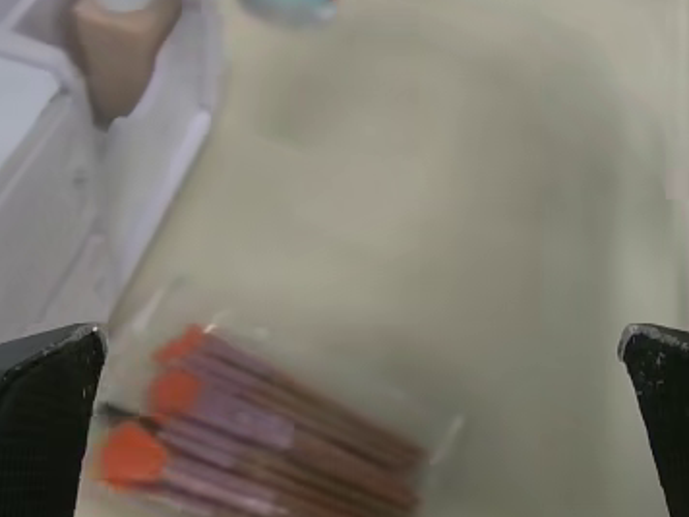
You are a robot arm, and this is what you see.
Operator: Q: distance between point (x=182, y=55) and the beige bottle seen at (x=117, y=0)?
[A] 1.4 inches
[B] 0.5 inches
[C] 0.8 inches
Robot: [A]
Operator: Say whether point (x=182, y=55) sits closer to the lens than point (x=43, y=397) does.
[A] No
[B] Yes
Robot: [A]
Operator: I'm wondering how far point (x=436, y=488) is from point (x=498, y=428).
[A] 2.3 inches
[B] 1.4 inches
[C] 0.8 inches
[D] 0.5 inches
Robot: [B]
